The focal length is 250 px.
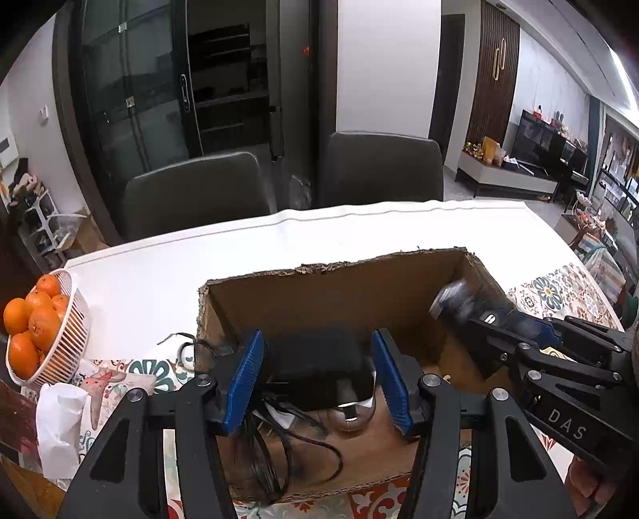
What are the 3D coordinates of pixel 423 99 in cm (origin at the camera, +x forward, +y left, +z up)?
(104.2, -60.4, 97.4)

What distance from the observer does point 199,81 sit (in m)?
2.114

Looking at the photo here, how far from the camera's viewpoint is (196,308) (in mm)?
334

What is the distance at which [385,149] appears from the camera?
623 mm

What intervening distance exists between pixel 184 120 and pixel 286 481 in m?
1.430

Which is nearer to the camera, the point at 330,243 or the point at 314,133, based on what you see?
the point at 330,243

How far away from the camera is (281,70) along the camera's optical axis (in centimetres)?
100.8

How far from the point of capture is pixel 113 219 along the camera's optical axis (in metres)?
1.236

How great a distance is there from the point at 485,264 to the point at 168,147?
1.496m

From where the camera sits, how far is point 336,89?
0.959 m

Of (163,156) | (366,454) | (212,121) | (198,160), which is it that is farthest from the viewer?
(212,121)

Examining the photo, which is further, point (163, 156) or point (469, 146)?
point (469, 146)

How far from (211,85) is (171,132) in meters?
2.059

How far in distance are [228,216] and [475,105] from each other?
268.6 cm

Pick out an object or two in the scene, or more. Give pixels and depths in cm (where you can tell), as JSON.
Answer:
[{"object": "open cardboard box", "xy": [332, 279], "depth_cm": 18.8}, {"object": "crumpled white tissue", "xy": [60, 423]}, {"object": "black power adapter", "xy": [320, 367]}]

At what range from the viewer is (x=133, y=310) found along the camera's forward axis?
12.75 inches

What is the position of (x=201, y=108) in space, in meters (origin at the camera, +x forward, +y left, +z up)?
(2.235, 1.393, 1.964)

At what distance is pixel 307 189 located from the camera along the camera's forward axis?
1.575 meters
